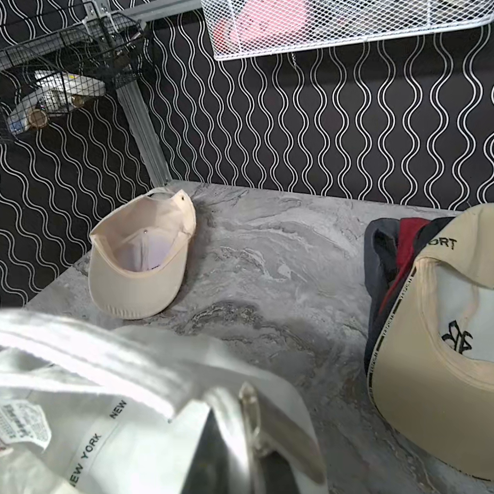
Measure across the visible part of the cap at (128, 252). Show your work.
Actual size ≈ 18.2 cm
Opposite edges: (92, 251), (187, 255)
Size in the image = sqrt((187 - 92)^2 + (255 - 251)^2) = 95 px
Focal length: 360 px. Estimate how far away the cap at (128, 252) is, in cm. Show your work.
Depth = focal length * actual size / size in the image = 360 * 18.2 / 95 = 69.0 cm
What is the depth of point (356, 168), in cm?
72.5
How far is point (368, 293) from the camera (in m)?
0.538
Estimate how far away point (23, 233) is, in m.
0.784
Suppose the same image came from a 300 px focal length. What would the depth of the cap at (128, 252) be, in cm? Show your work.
Depth = focal length * actual size / size in the image = 300 * 18.2 / 95 = 57.5 cm
